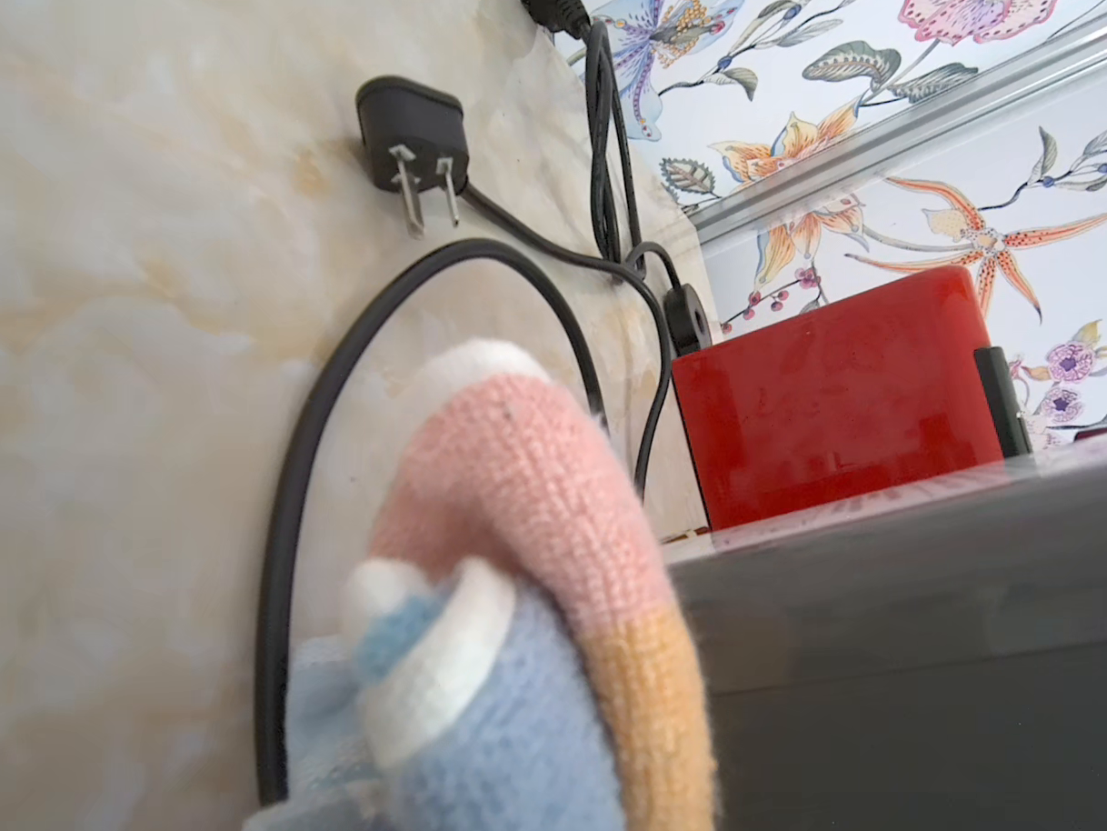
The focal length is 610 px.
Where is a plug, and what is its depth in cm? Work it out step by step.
Position in the image: (413, 120)
Opposite edges: (367, 161), (467, 146)
Apparent size = √((467 - 367)² + (161 - 146)²) = 101 px
Actual size ≈ 3.0 cm
Depth = focal length × actual size / apparent size = 610 × 3.0 / 101 = 18.1 cm
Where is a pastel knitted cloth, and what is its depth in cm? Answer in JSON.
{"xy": [510, 487], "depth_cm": 6.5}
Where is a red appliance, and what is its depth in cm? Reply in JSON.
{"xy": [862, 396], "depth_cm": 39.9}
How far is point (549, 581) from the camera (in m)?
0.065
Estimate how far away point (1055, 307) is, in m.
0.607
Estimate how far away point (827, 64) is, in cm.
53.5
